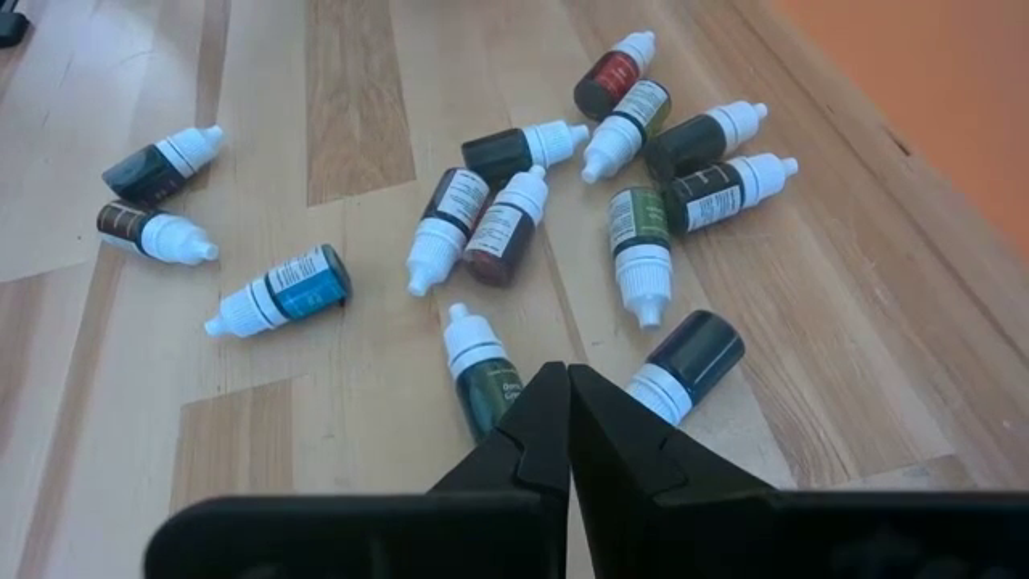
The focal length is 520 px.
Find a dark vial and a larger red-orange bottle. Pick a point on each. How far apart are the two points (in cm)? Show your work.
Dark vial: pixel (701, 348), depth: about 14.5 cm
Larger red-orange bottle: pixel (619, 66), depth: about 20.8 cm
Gap across the image: about 10.6 cm
Depth gap = 20.8 - 14.5 = 6.3 cm
Distance = sqrt(gap across the image^2 + depth gap^2) = sqrt(10.6^2 + 6.3^2) = 12.3 cm
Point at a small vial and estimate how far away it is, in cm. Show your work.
Pixel: (306, 283)
Edge pixels: (218, 312), (345, 270)
Size in pixels = sqrt((345 - 218)^2 + (312 - 270)^2) = 134 px
Real size: about 4.3 cm
Distance = focal length * real size / size in pixels = 520 * 4.3 / 134 = 16.7 cm
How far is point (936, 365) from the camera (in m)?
0.151
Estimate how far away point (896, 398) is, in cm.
14.8
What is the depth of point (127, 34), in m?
0.296
